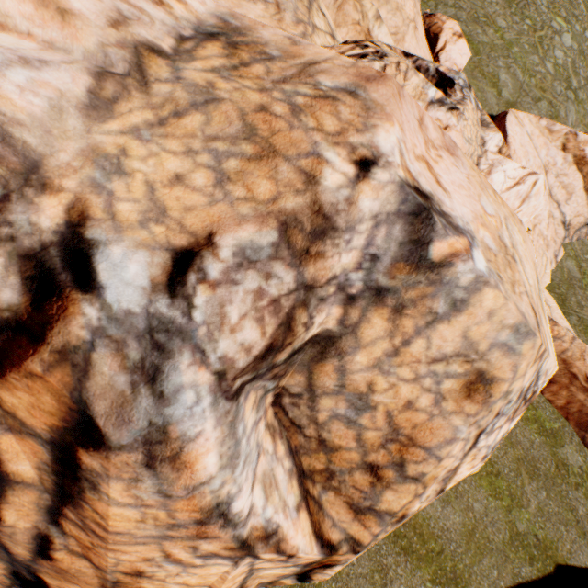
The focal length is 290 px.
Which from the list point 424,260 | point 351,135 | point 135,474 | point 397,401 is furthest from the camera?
point 397,401

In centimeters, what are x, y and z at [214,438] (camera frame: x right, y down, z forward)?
(-76, 138, 280)

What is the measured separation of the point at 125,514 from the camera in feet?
9.31

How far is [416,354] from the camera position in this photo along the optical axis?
3.60m

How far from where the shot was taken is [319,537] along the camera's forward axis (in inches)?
158

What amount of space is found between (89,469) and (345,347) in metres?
2.77

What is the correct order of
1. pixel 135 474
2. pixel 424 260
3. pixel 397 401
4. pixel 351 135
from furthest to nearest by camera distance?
pixel 397 401 → pixel 424 260 → pixel 351 135 → pixel 135 474

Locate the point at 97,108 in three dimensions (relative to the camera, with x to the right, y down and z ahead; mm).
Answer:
(-1809, -1707, 2711)

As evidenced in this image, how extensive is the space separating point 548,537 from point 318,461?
32.6ft

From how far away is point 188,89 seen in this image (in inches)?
115

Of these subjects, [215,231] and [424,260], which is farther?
[424,260]

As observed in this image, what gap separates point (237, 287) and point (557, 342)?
13181 millimetres

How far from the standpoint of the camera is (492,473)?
915 centimetres

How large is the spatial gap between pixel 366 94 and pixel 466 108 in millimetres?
6505

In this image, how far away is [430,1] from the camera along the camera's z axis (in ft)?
52.3

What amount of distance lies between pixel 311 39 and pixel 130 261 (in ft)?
27.8

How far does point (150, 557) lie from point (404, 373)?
145 inches

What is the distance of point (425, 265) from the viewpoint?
323 cm

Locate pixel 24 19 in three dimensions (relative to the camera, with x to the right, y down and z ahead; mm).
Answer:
(-2381, -2421, 2596)

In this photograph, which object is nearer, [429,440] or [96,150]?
[96,150]

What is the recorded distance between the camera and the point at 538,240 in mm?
13578

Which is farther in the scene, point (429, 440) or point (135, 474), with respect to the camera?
point (429, 440)

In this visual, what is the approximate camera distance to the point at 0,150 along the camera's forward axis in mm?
2365
